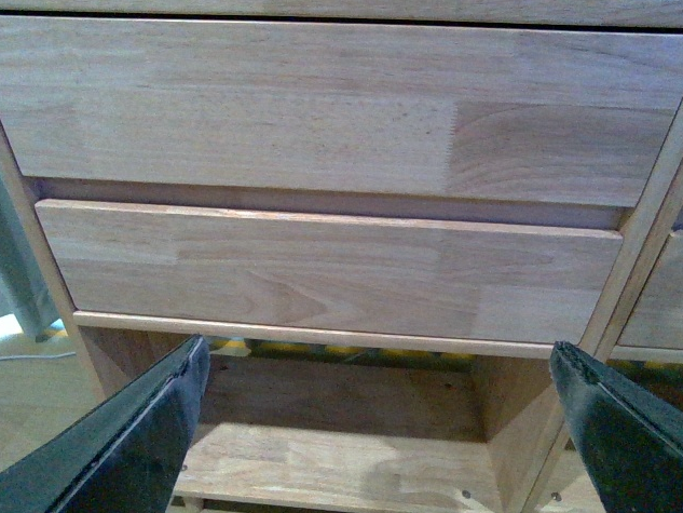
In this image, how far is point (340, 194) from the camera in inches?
15.17

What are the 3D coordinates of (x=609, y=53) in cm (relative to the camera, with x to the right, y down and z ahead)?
(18.7, -14.2, 30.1)

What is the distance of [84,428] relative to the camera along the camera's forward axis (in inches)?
2.72

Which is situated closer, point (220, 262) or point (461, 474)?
point (220, 262)

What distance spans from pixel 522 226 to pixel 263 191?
23.5 centimetres

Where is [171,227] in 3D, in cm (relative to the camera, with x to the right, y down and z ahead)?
(-16.2, -2.8, 40.8)

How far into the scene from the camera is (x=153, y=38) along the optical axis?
32.1 centimetres

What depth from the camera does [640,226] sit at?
371 mm

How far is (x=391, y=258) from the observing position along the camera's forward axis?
0.406 meters

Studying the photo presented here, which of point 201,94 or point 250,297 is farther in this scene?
point 250,297

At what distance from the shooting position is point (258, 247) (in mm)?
412

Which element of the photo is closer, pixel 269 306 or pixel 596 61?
pixel 596 61

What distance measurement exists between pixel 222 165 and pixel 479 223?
0.765 feet

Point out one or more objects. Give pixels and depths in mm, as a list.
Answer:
- drawer fronts [318,269]: 419 mm

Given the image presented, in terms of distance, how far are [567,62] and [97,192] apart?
1.354ft

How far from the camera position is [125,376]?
0.593 m

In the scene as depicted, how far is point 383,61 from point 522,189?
15.6cm

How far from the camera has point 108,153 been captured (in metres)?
0.375
